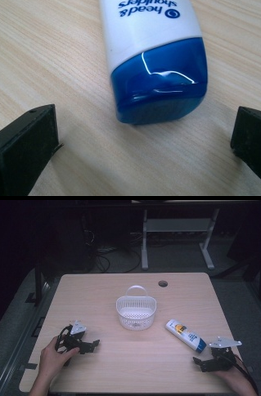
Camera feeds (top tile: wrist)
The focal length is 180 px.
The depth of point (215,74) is 11.8 cm.
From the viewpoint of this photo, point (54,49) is 12.3 cm away.
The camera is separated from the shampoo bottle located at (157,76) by 7.7 cm.
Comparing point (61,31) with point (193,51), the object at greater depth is point (61,31).
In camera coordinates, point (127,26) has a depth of 8.8 cm.
